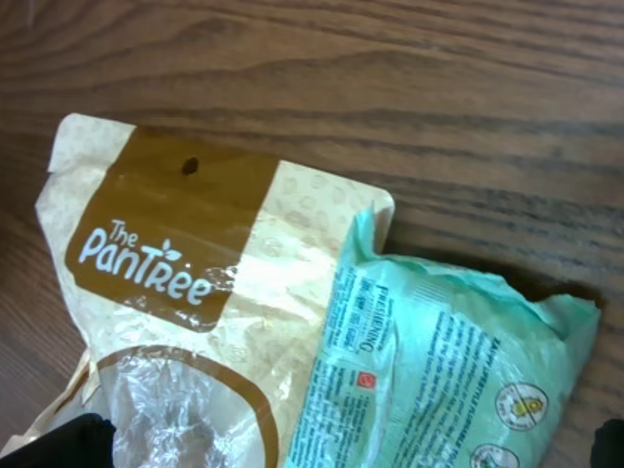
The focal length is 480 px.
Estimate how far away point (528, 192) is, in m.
0.140
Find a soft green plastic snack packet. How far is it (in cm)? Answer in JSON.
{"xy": [452, 358], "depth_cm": 12.6}
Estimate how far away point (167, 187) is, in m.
0.177
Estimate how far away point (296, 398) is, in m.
0.173
